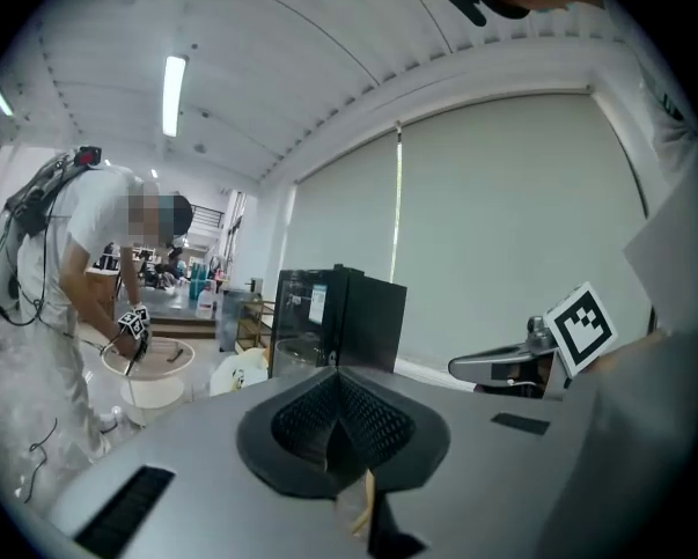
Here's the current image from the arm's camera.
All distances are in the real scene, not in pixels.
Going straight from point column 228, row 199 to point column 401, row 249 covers 7.4 m.
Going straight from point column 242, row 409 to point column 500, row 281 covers 1.1 m.
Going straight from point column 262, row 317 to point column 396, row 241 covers 1.9 m.
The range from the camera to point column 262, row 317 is 2.1 m.
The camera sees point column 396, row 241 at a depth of 1.2 m.
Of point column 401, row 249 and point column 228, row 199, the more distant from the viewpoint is point column 228, row 199.
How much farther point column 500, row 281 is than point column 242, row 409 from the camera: 0.7 m.
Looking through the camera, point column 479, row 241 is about 0.9 m away.
